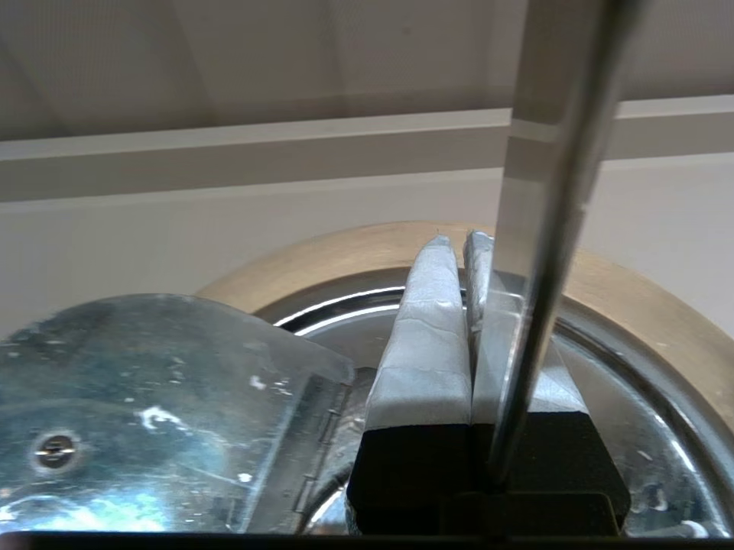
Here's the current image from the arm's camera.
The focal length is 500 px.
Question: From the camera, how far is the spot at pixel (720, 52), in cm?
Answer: Approx. 24.3 cm.

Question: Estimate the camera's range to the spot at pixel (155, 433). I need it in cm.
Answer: Approx. 14.2 cm.

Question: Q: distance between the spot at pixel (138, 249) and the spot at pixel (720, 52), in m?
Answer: Approx. 0.322 m.

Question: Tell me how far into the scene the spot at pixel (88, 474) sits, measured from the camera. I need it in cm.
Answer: Approx. 13.3 cm.

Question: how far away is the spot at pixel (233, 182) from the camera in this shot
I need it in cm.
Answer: Approx. 28.8 cm.

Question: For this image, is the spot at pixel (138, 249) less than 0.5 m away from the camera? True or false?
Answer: True.

